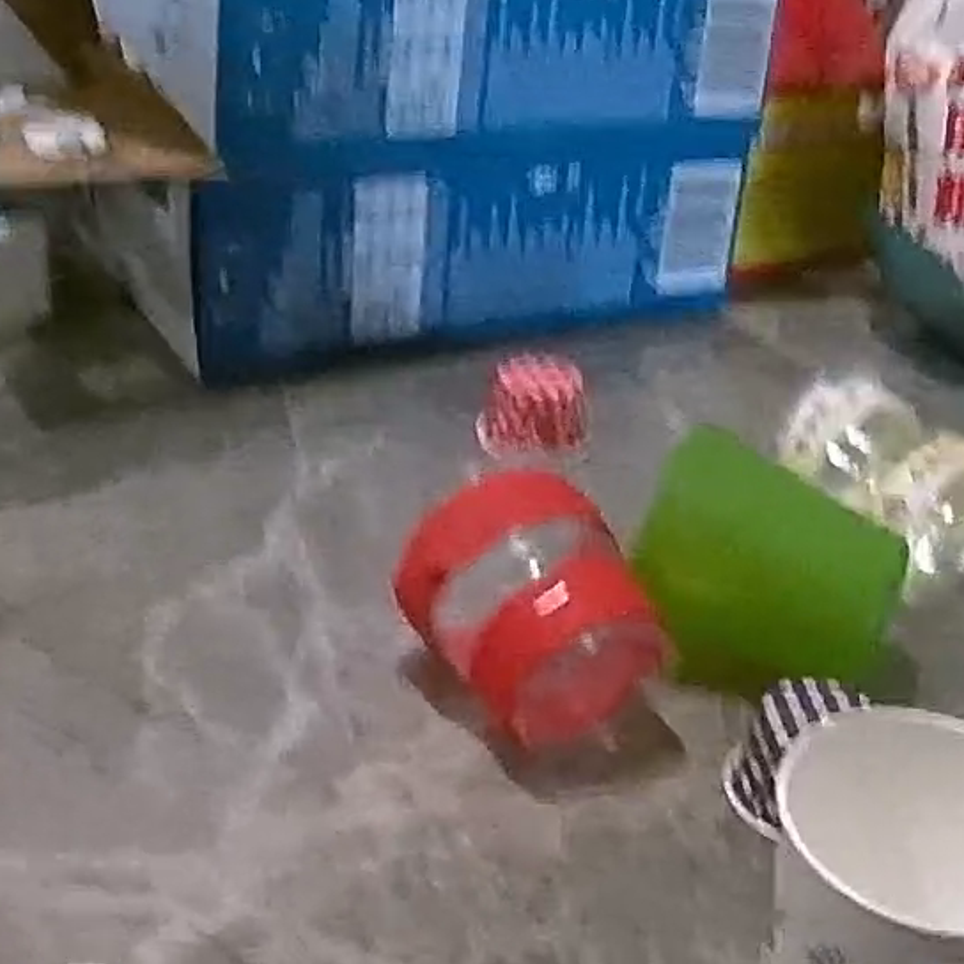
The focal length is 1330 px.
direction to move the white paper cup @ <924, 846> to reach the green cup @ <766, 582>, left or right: left
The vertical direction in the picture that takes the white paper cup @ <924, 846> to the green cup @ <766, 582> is up.
